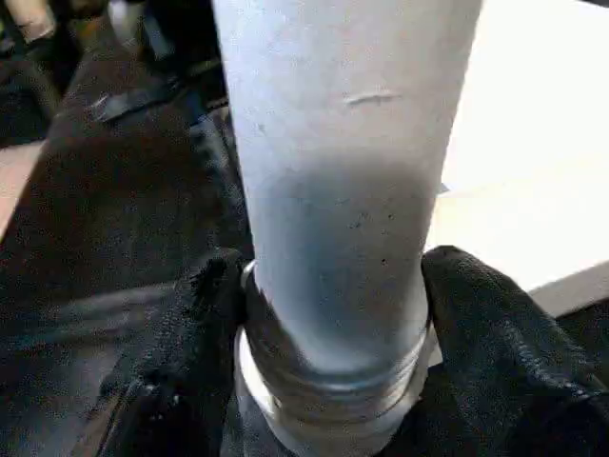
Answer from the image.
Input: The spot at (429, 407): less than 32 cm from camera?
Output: yes
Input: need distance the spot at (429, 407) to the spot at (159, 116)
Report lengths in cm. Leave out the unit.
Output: 30.1
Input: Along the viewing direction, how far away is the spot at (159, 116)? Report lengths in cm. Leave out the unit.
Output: 32.3
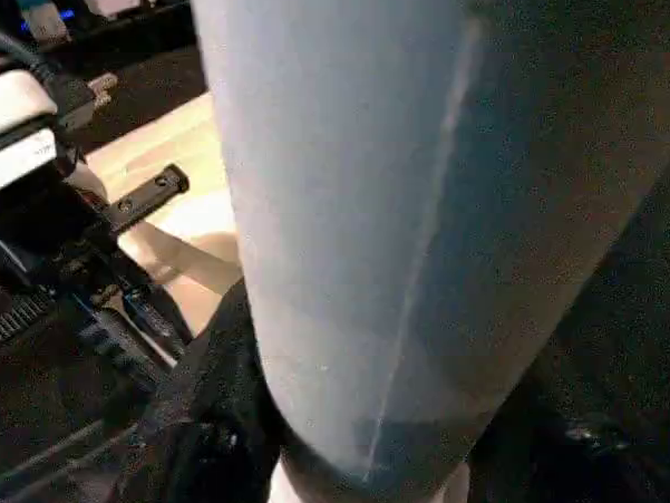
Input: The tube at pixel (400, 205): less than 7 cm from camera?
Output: yes
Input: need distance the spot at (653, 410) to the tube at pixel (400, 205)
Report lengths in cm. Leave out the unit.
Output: 18.2
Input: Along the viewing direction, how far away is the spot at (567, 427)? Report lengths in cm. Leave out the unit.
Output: 7.2
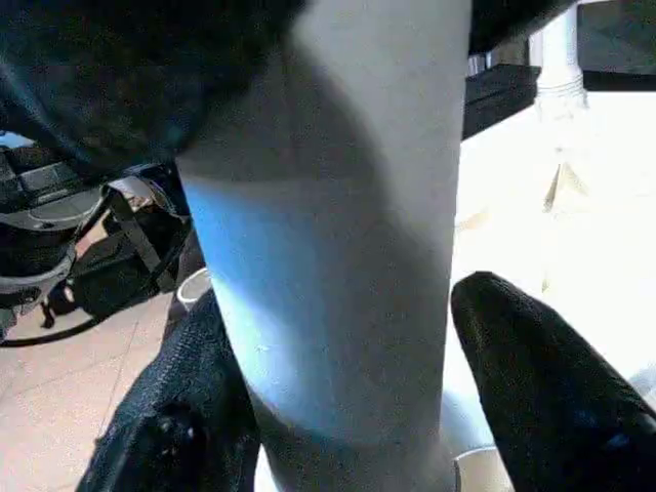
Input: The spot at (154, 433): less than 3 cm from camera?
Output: no
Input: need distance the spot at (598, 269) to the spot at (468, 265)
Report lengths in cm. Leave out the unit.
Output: 9.2
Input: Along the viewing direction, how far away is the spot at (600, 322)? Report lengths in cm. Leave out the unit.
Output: 26.1
